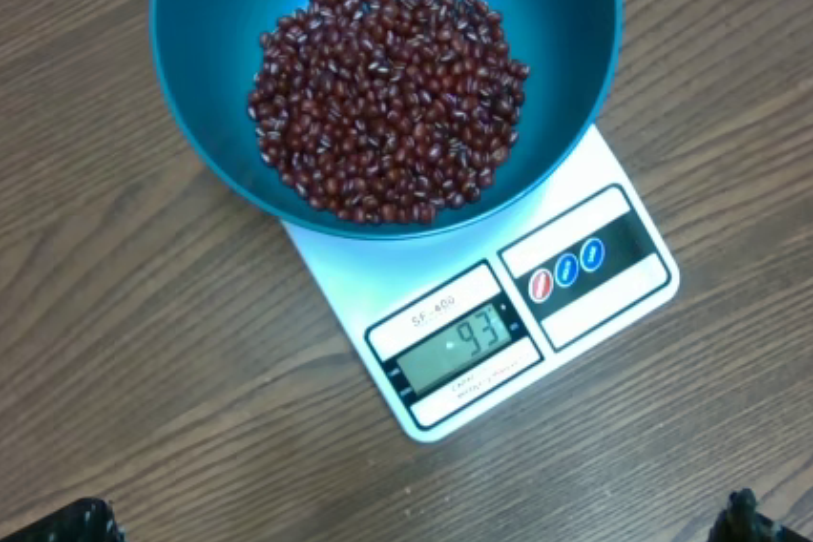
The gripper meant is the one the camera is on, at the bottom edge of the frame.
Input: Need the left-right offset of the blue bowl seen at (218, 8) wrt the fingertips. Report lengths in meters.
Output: 0.082 m left
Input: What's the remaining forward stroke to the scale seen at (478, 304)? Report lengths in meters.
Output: 0.194 m
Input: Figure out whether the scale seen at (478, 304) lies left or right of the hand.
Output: right
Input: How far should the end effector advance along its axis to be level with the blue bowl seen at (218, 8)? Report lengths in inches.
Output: 8.2 in
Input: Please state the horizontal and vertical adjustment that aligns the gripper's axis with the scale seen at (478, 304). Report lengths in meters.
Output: 0.026 m right, 0.051 m down
